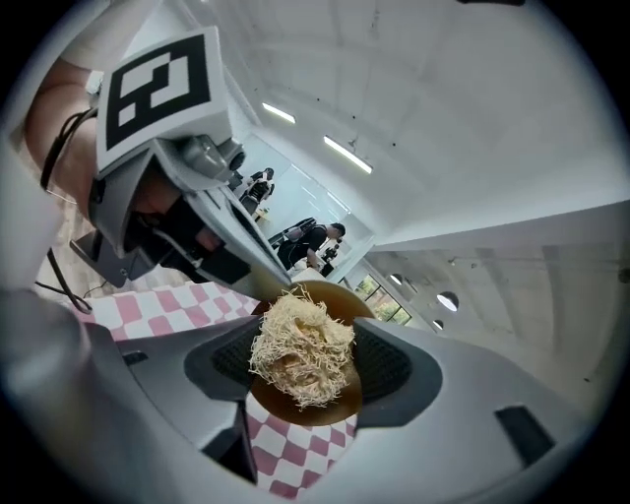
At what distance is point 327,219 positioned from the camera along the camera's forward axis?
3.959 meters

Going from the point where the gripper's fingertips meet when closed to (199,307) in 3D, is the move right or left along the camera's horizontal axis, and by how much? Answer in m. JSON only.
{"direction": "left", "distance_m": 0.414}

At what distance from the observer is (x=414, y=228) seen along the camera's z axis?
212.2 centimetres

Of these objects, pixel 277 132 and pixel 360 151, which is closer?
pixel 360 151

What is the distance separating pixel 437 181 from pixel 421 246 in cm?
162.5

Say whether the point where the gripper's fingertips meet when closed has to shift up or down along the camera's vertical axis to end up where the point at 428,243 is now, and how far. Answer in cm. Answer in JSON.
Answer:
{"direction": "up", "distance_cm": 10.3}

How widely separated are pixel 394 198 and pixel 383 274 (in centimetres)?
350.4

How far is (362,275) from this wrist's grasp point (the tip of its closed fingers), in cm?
626.3

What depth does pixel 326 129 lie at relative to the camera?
3.338 meters

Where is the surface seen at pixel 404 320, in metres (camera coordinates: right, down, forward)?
(4.205, 3.315, 5.778)

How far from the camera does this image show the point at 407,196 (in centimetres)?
314.8

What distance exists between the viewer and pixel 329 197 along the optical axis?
3.938m

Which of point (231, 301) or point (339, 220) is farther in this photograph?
point (339, 220)

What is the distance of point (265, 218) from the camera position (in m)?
3.435

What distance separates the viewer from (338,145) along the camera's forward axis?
99.15 inches

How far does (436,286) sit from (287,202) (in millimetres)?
6392

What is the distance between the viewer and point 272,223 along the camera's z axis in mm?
4080

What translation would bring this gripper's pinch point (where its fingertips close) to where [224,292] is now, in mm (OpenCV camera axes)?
(-406, 162, 531)

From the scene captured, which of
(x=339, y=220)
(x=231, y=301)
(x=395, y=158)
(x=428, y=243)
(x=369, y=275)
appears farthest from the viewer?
(x=369, y=275)

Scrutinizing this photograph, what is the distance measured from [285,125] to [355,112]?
2634 mm

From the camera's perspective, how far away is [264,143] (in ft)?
13.617

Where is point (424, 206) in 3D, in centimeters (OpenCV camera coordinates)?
(221.7, -81.4, 246.8)

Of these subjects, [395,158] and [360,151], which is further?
[360,151]

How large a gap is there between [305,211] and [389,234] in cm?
225.5

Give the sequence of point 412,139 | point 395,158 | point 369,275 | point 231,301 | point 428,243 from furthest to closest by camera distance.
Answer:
point 369,275 > point 395,158 > point 412,139 > point 428,243 > point 231,301

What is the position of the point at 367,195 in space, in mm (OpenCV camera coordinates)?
(1493, -1397, 3727)

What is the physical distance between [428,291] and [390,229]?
3682mm
